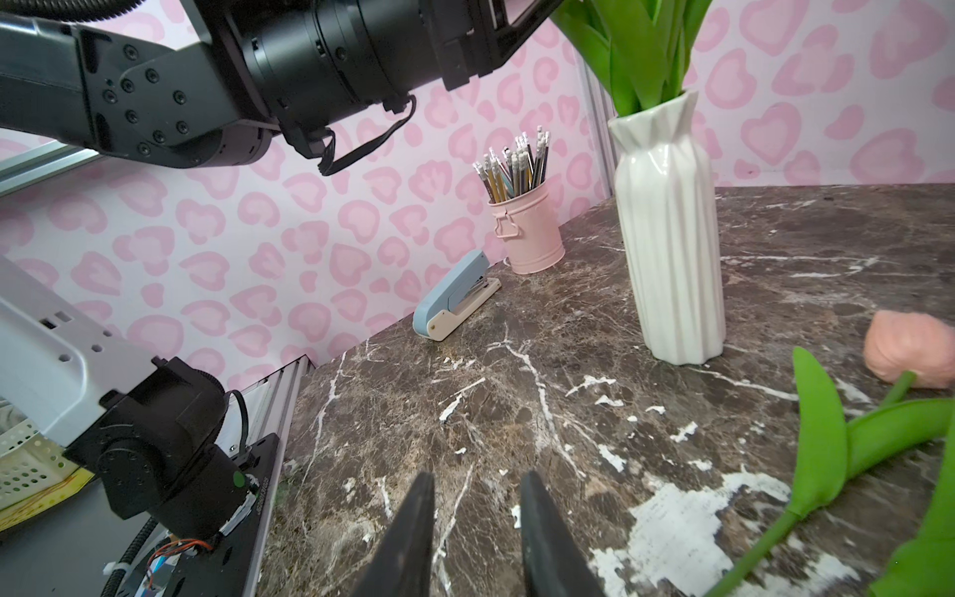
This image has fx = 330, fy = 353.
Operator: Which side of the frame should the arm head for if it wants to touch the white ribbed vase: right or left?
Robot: right
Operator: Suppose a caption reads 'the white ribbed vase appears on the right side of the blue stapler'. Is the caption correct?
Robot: yes
